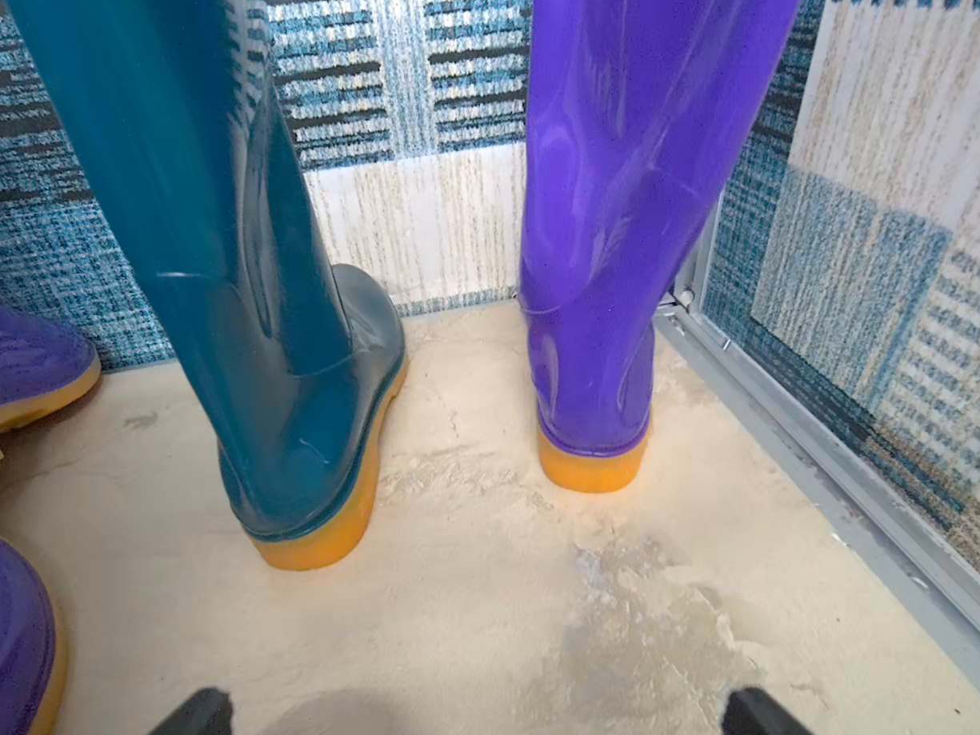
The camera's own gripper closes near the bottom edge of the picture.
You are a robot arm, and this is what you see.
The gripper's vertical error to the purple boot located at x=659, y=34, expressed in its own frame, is 12 cm up.
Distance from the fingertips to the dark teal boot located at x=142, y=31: 16 cm.
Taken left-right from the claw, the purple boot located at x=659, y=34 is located 6 cm right.
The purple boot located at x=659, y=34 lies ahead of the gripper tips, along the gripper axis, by 16 cm.
